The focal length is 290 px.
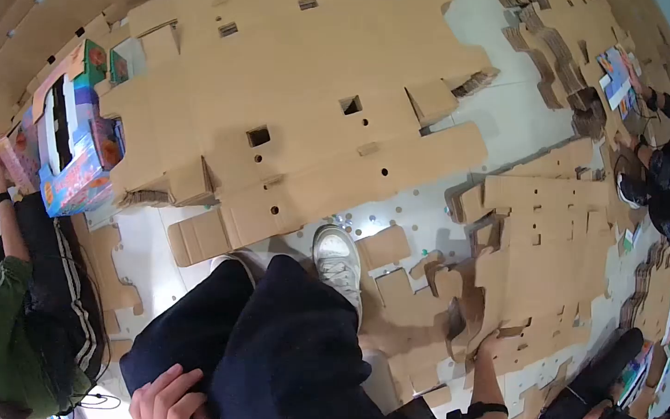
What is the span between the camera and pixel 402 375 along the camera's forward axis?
0.69 meters

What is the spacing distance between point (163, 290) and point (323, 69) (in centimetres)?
67.1

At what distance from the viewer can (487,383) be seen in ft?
1.40

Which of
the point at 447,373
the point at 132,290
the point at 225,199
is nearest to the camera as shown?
the point at 225,199

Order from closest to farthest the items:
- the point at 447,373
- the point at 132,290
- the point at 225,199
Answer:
the point at 225,199, the point at 132,290, the point at 447,373

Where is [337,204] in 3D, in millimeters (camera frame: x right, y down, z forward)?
(5, -8, 484)

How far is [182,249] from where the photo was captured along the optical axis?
0.45m

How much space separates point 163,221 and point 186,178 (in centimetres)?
25.9

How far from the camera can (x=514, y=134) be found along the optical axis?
710mm

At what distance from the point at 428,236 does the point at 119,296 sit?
894mm

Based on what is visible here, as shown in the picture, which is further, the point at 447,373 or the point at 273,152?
the point at 447,373

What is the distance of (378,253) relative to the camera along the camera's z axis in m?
0.67

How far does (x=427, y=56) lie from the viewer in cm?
49.8

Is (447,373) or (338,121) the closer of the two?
(338,121)

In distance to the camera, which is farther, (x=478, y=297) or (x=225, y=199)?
(x=478, y=297)

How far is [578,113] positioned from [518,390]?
1.02m

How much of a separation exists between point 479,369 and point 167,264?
2.586 feet

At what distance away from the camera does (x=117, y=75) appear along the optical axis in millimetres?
537

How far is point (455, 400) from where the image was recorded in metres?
0.66

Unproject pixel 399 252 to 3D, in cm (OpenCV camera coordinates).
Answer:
(15.8, 10.4, 67.6)

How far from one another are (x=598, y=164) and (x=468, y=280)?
0.73 metres

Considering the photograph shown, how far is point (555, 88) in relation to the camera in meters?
0.65

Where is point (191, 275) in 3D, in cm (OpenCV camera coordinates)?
(-37.2, 17.1, 65.8)
